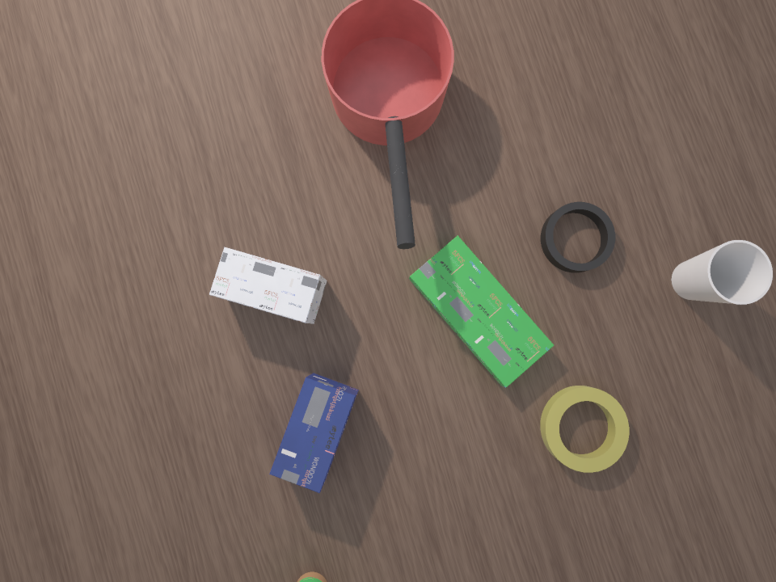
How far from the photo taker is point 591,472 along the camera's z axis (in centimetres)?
69.1

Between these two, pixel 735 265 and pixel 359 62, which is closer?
pixel 735 265

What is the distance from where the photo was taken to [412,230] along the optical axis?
2.042 feet

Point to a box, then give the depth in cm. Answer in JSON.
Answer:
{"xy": [481, 312], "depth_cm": 70.0}

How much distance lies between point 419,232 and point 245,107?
31.3 centimetres

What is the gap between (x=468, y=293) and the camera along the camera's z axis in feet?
2.303

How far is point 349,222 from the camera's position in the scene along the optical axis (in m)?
0.742

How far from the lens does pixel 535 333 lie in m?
0.698

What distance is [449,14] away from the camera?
2.518ft

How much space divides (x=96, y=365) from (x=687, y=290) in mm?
819

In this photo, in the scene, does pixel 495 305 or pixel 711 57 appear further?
pixel 711 57

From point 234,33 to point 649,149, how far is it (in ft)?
2.071

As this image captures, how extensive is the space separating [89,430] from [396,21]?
71.1 centimetres

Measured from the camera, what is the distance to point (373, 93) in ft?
2.472

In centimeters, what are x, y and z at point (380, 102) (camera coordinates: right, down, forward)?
(-1.1, -27.4, 75.2)

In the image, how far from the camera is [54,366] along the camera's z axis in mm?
726

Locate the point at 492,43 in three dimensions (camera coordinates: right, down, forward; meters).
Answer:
(0.154, -0.365, 0.764)

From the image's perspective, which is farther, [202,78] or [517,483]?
[202,78]
